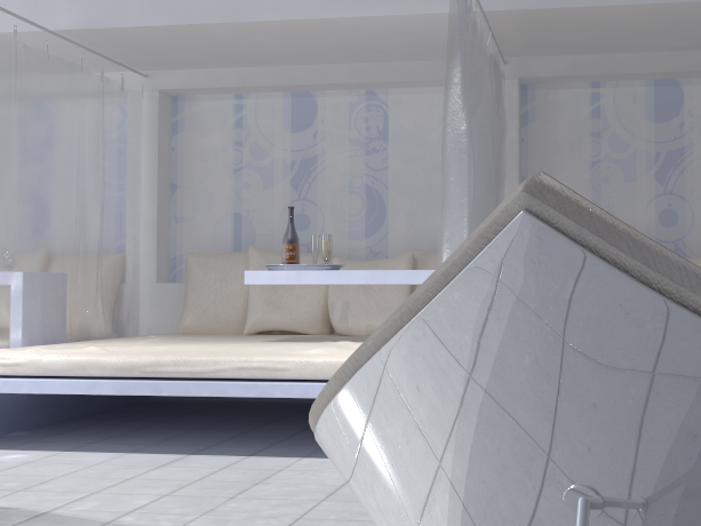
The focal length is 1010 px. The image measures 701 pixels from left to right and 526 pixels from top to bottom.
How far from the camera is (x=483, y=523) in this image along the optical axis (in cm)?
102

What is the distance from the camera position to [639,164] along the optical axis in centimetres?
578

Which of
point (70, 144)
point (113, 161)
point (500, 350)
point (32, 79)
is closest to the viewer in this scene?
point (500, 350)

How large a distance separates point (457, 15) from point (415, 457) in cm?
309

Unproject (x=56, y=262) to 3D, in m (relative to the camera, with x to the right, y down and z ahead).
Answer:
(-1.49, 0.00, 5.33)

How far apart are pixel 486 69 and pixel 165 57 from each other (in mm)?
2216

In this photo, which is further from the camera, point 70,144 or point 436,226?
point 436,226

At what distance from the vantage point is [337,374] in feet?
3.52

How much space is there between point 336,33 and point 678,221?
222 cm

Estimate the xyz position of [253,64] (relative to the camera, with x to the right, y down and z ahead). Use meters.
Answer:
(-0.58, -1.18, 6.09)

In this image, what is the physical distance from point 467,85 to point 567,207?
3.19m

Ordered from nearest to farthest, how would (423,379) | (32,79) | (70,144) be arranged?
(423,379) < (32,79) < (70,144)

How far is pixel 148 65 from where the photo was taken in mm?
6176

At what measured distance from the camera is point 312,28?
5.21 m

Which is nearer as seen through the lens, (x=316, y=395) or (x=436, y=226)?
(x=316, y=395)

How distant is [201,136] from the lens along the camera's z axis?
6448mm

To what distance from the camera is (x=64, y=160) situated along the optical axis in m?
5.42

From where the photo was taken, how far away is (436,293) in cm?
91

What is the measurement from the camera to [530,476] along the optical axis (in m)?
0.95

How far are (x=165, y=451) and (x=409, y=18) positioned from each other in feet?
7.73

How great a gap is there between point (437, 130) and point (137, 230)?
189 cm

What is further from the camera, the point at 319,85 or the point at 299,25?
the point at 319,85

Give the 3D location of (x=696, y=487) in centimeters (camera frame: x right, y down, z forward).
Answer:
(30, 20, 87)
